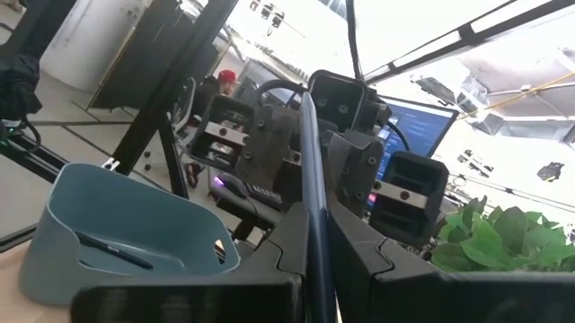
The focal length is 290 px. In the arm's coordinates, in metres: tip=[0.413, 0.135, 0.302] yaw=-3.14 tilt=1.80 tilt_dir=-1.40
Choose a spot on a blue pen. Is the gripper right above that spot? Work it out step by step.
Blue pen: pixel (310, 194)
Spot straight below the gripper: (316, 212)
Error right in the image ≈ -0.006 m
Error up in the image ≈ -0.002 m
Image right, in the arm's axes = (cos(yaw), sin(yaw)) = (cos(-3.14), sin(-3.14)) = (-1.000, -0.002)
Image up, in the arm's axes = (-sin(yaw), cos(yaw)) = (0.002, -1.000)
Move = error right · image right + error up · image up = -0.006 · (-1.000, -0.002) + (-0.002) · (0.002, -1.000) = (0.006, 0.002) m
Goal = tip + move = (0.413, 0.135) + (0.006, 0.002) = (0.419, 0.137) m
Length of the move = √(0.006² + 0.002²) = 0.006 m
Lined up (within 0.02 m)? 0.006 < 0.02, so yes
